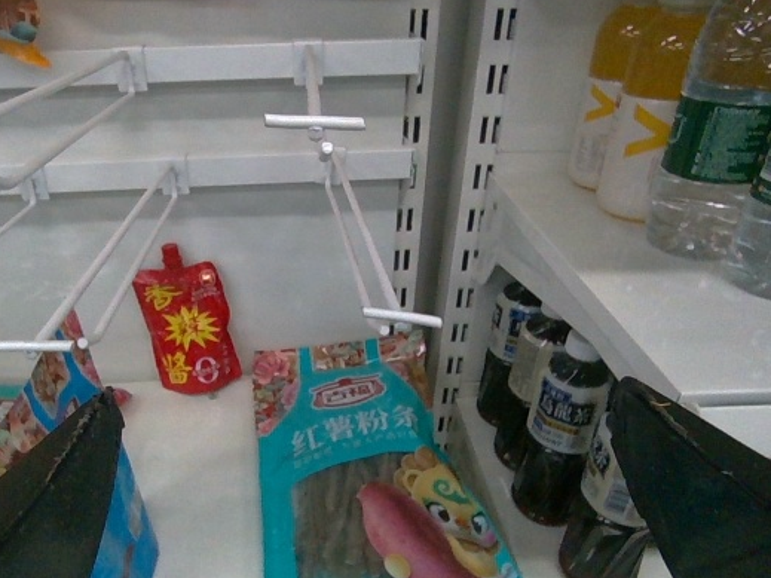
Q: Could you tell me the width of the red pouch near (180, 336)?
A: 9.2cm
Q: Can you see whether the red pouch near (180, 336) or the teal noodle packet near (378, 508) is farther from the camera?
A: the red pouch
